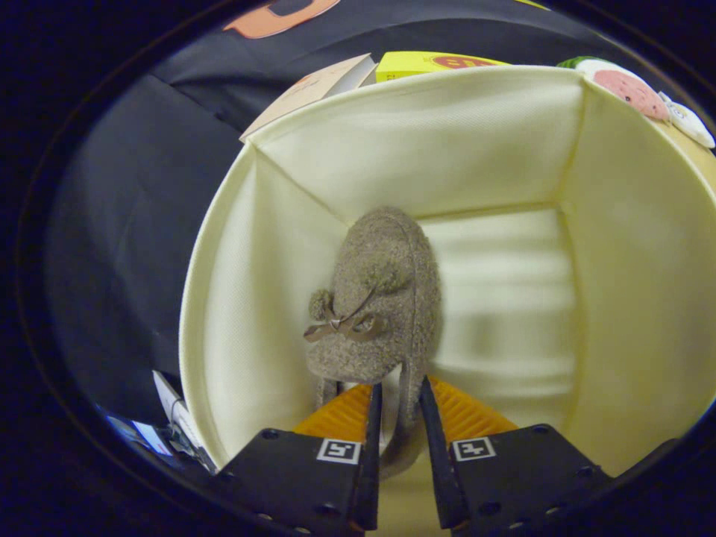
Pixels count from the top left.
1. For the log: distance between the point at (x=433, y=247) and the point at (x=505, y=268)? Give it in meters.
0.06
2. How far away from the viewer does the point at (x=457, y=378) sit? Give it in meters.
0.15
3. How far from the camera would you say the point at (x=530, y=391) is? Give it in meters.
0.12
4. I need to know: is the point at (x=575, y=300) over 0.26 metres from the camera? (Y/N)
N
5. Please report the distance between the lens and the point at (x=475, y=180). Give it in meters.
0.15
6. Calculate the distance from the point at (x=457, y=378) to the point at (x=575, y=300). Give it in meters.
0.12
